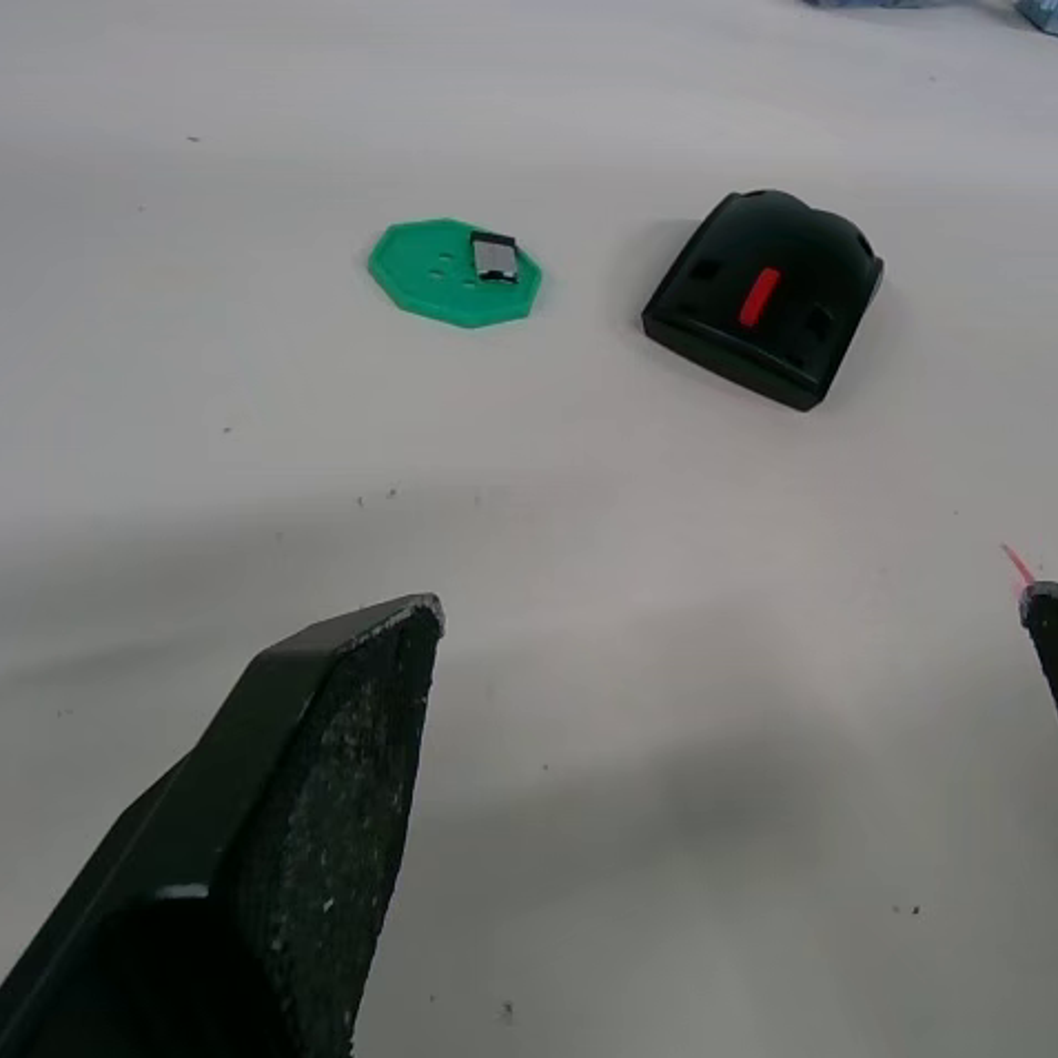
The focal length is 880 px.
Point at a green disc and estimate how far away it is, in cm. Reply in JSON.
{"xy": [422, 260], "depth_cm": 23.9}
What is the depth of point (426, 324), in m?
0.226
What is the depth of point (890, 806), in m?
0.164
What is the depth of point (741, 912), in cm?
14.5
